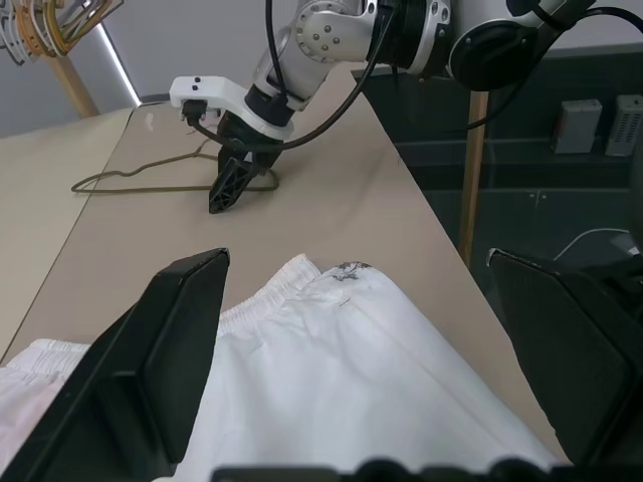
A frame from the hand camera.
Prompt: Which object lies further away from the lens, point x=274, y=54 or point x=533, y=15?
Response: point x=274, y=54

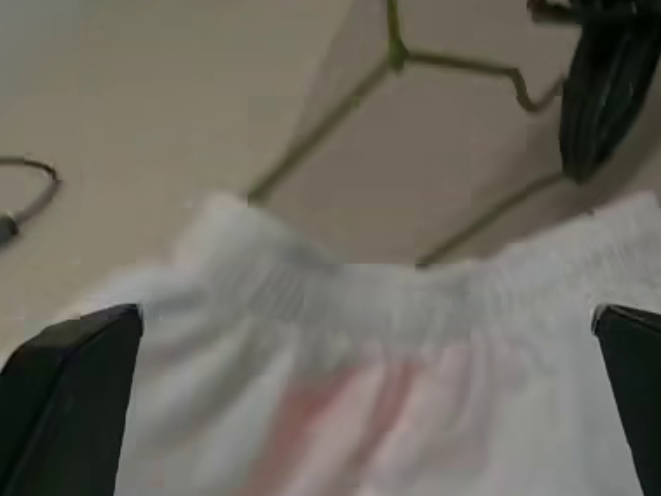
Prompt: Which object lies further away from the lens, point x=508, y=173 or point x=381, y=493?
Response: point x=508, y=173

